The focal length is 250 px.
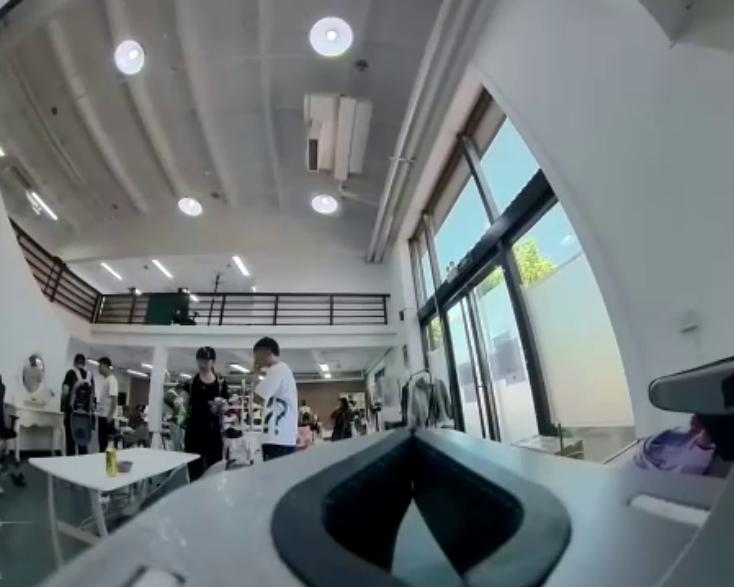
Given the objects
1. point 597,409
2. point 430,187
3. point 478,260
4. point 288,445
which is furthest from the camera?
point 430,187

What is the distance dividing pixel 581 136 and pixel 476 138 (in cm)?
202.6

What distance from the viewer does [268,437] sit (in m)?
1.818

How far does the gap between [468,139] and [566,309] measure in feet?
8.345

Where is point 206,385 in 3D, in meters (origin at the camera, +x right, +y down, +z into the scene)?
(-1.541, 0.832, 2.104)

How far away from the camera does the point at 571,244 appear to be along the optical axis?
1409mm

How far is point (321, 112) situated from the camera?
326.9cm

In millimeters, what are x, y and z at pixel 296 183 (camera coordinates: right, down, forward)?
(-1456, -2218, 4858)

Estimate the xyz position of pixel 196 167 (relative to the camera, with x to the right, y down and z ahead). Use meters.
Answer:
(-3.398, -2.484, 4.276)

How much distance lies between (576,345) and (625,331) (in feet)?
2.085

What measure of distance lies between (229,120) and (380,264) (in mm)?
4170

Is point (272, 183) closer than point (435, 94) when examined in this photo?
No

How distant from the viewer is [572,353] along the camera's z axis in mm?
1355

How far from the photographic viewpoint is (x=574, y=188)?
42.71 inches

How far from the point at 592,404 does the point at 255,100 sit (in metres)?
5.539

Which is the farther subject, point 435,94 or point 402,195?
point 402,195

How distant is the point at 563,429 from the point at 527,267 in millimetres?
1379

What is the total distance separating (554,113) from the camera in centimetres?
115.2

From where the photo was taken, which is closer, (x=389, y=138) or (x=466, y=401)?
(x=466, y=401)

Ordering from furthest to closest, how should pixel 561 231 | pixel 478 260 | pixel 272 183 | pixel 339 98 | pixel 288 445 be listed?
1. pixel 272 183
2. pixel 339 98
3. pixel 478 260
4. pixel 288 445
5. pixel 561 231

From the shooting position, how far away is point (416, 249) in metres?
4.834

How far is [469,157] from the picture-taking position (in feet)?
8.751

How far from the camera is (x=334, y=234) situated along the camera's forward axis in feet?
19.318
